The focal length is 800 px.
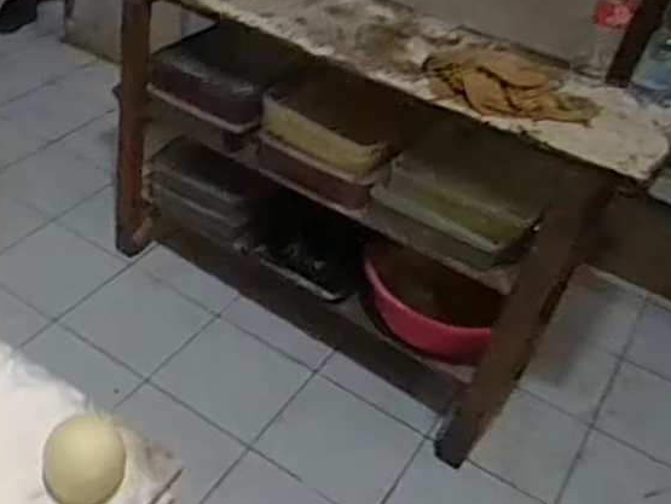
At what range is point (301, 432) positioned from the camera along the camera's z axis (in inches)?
70.95

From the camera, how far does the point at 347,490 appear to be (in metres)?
1.728

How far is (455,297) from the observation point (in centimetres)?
169.8

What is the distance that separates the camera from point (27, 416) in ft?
1.474

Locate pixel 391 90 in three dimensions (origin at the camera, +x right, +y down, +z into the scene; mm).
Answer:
(94, -293, 1490)

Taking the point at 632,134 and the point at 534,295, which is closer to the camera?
the point at 632,134

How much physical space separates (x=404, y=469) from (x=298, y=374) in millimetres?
333

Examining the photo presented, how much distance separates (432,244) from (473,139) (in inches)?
10.43

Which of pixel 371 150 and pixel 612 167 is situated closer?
pixel 612 167

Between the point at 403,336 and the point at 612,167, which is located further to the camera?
the point at 403,336

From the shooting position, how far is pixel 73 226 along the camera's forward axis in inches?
83.57

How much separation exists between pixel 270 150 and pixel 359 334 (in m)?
0.473

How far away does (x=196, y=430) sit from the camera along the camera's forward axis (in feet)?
5.985

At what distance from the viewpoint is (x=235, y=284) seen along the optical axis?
2095 millimetres

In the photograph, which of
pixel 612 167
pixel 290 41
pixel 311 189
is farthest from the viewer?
pixel 311 189

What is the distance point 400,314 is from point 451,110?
507mm

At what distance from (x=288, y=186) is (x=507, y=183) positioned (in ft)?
1.663

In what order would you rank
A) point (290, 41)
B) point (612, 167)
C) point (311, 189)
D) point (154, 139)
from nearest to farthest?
point (612, 167) < point (290, 41) < point (311, 189) < point (154, 139)

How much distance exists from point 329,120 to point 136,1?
0.523 m

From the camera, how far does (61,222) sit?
83.48 inches

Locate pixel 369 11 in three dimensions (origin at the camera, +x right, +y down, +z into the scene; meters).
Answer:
(0.064, -0.504, 1.716)

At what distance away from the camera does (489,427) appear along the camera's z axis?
1891 millimetres

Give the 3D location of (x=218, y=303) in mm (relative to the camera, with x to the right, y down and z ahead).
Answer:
(-303, 134, 2028)
